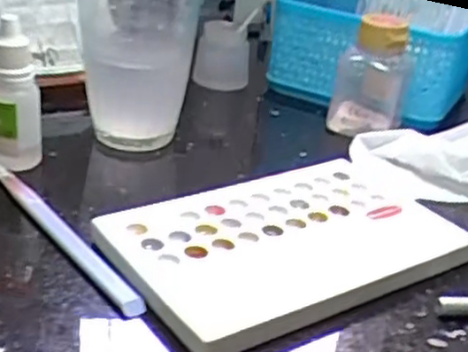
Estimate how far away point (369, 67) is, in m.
0.42
